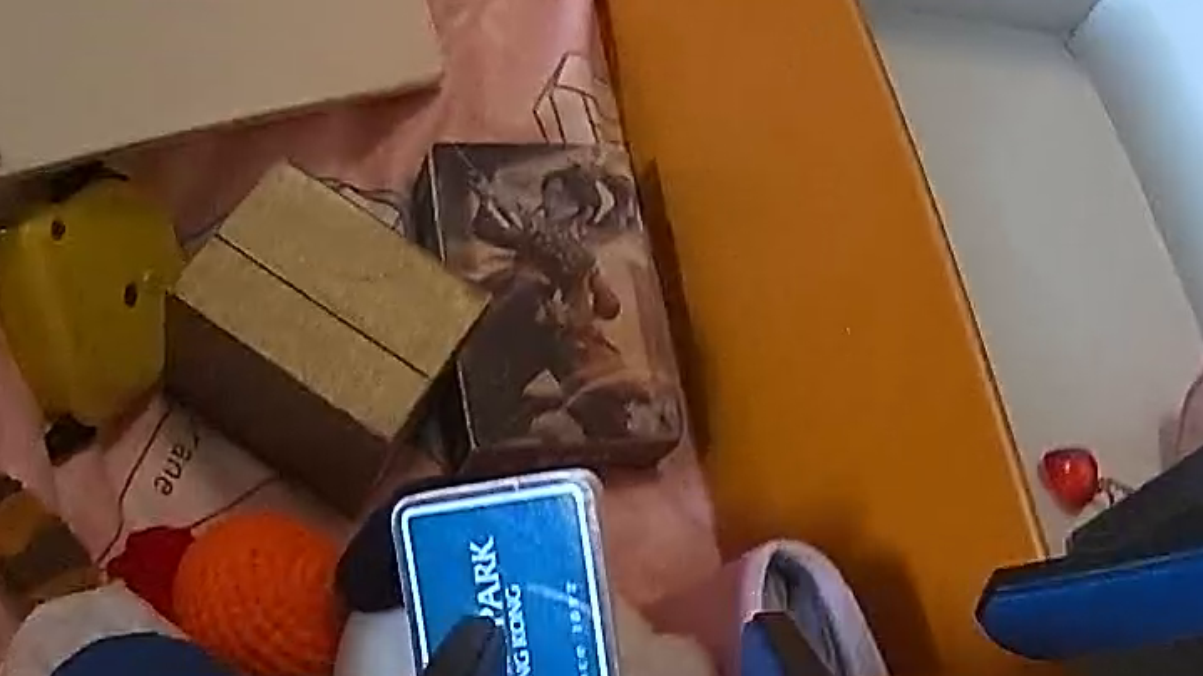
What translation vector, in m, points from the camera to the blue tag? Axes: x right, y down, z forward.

-0.022, 0.035, 0.209

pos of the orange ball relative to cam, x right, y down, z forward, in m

-0.078, 0.047, 0.247

